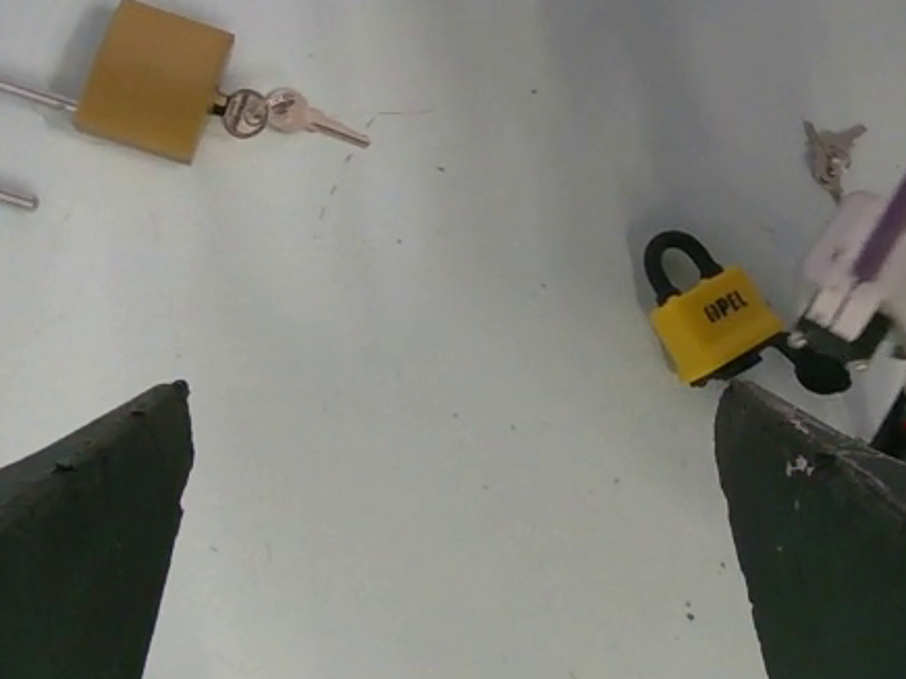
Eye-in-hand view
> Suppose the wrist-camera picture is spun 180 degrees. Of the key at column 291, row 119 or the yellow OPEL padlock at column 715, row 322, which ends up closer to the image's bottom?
the key
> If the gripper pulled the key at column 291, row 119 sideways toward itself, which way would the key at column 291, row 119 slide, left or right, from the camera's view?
right
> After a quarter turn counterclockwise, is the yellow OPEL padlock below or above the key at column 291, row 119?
above
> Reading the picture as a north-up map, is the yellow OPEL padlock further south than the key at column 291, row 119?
yes
